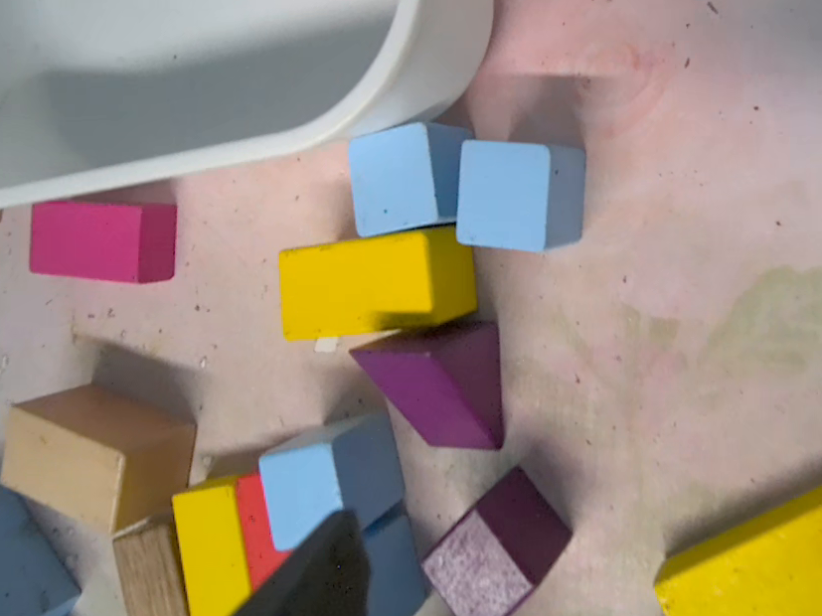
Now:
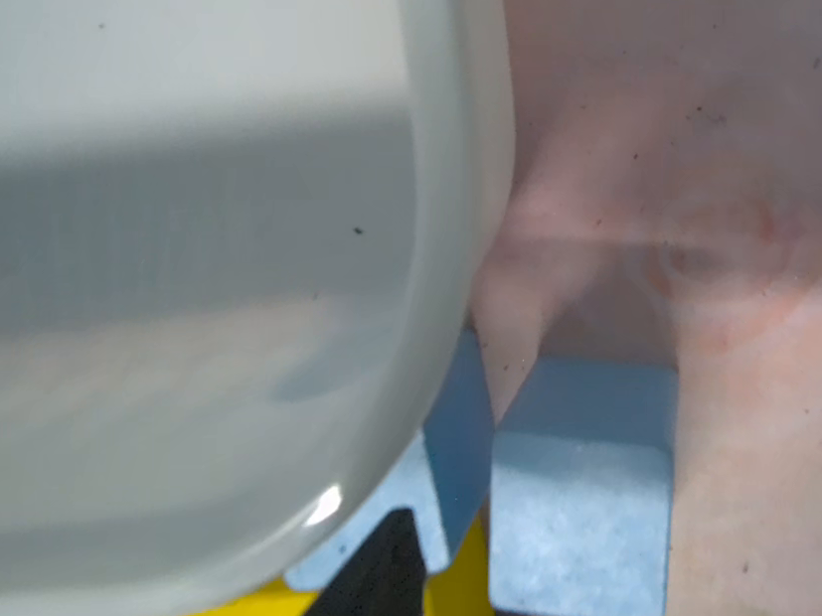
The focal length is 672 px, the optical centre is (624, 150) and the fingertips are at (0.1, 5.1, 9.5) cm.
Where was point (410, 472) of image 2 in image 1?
[419, 159]
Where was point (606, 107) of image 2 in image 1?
out of view
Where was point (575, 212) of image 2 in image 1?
[530, 57]
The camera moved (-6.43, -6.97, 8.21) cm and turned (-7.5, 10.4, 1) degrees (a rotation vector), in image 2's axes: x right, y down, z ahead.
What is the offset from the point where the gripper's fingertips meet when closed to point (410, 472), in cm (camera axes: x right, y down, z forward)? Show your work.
Match in image 1: (419, 159)
Lens distortion: small
Corrected for the turn = (419, 159) rotated by (7.5, -10.4, -1) degrees = (273, 73)
Parallax in y = 73 - 472 = -399 px
Pixels from centre = 73 - 150 = -77 px
Depth = (focal length * move down - pixels from centre * move ahead) / parallax = (672 * (-6.97) - (-77) * 8.21) / (-399) = (-4683.84 - (-632.17)) / (-399) = -4051.67 / (-399) = 10.2 cm
Right of the camera ~ -3.3 cm
Down from the camera ~ 4.6 cm
From the fingertips = (right, down, depth) - fingertips = (-3.3, 4.6, 10.2) - (0.1, 5.1, 9.5) = (-3.4, -0.5, 0.7) cm
Between the fingers? maybe
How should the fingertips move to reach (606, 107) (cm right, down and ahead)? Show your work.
Match in image 1: out of view, so can't triangulate
Depth ~ 13.1 cm
Right of the camera = (x - centre x) * depth / focal length = (606 - 624) * 13.1 / 672 = -0.4 cm
Down from the camera = (y - centre y) * depth / focal length = (107 - 150) * 13.1 / 672 = -0.8 cm
From the fingertips = (right, down, depth) - fingertips = (-0.4, -0.8, 13.1) - (0.1, 5.1, 9.5) = (-0.5, -5.9, 3.6) cm
Between the fingers? no
